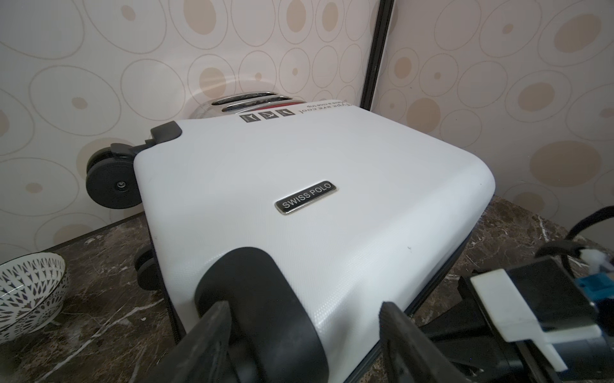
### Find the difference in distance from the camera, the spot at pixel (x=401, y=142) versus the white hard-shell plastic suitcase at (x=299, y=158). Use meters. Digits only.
0.05

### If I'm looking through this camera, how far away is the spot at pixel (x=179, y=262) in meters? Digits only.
0.12

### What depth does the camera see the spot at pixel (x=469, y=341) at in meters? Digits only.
0.18

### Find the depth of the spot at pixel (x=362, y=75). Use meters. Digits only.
0.75

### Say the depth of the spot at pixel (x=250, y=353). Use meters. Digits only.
0.09

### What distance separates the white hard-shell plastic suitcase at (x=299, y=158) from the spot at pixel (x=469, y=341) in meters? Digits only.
0.21

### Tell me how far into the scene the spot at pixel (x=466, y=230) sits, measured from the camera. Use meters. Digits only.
0.21

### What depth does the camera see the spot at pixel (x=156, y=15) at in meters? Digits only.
0.36

